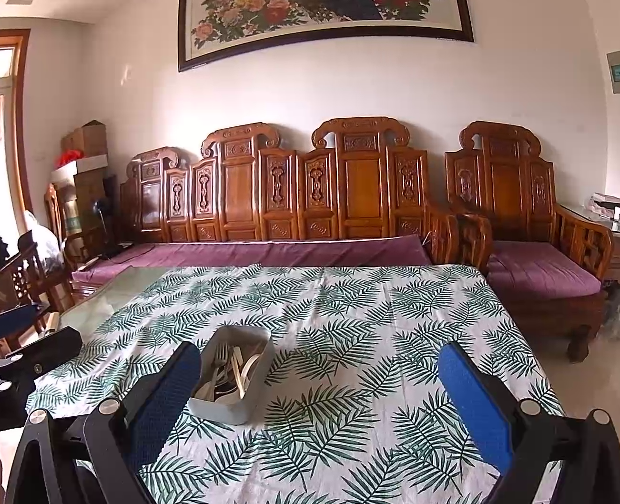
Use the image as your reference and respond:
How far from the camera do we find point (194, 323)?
2.260ft

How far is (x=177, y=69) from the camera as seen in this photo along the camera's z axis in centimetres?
154.7

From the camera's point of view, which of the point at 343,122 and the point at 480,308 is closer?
the point at 480,308

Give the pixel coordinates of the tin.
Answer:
[226,409]

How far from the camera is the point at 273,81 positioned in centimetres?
148.0

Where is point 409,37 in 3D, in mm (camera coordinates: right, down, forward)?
(533, -1192, 1234)

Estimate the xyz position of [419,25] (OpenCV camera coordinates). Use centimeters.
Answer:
(58.4, -125.5, 117.4)

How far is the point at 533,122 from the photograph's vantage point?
1.205 meters

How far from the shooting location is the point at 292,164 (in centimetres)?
156.2

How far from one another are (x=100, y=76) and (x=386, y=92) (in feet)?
7.467

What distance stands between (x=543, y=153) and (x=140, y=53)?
279.4 centimetres

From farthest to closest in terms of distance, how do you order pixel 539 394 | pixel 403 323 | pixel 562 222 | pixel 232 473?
pixel 562 222 → pixel 403 323 → pixel 539 394 → pixel 232 473

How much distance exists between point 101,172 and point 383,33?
212.3 cm

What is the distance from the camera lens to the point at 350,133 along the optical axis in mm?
1460

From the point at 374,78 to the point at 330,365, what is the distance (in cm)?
146.1

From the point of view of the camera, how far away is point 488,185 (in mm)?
1329

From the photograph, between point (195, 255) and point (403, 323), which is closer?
point (403, 323)

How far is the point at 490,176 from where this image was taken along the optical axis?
4.330ft
